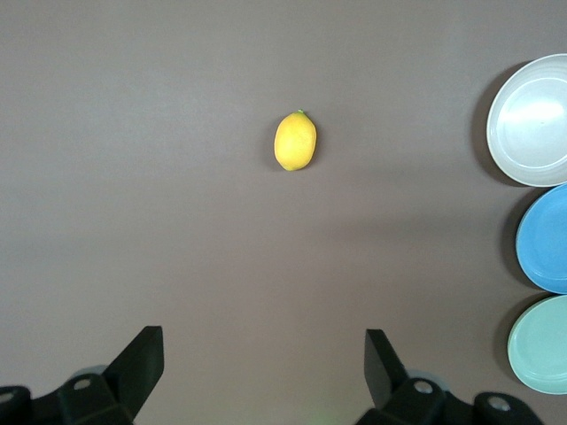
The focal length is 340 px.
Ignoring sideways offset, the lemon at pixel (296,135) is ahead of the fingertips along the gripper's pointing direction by 13.9 inches.
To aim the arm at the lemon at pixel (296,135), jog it 1.0 inches to the right and 5.9 inches up.
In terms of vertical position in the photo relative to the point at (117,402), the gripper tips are further up.
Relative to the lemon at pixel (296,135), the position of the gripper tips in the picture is lower.
